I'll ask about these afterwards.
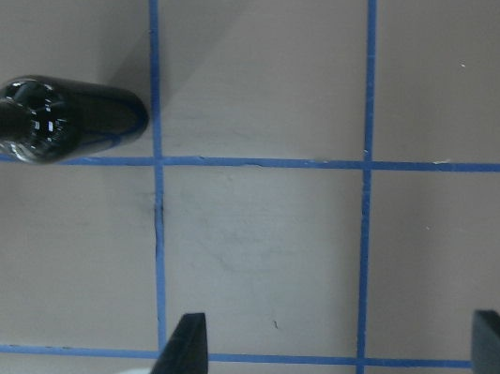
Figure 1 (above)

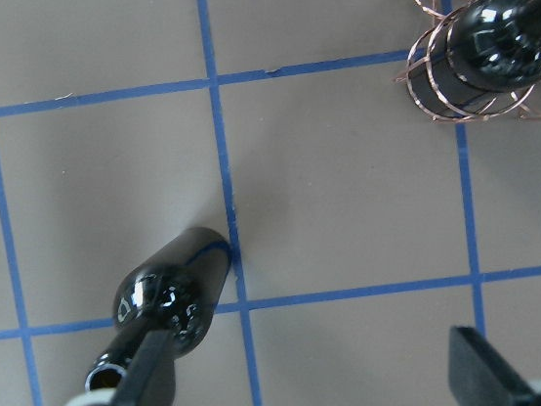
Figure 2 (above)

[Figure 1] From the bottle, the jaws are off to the right as seen in the photo.
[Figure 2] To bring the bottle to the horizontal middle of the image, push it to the left.
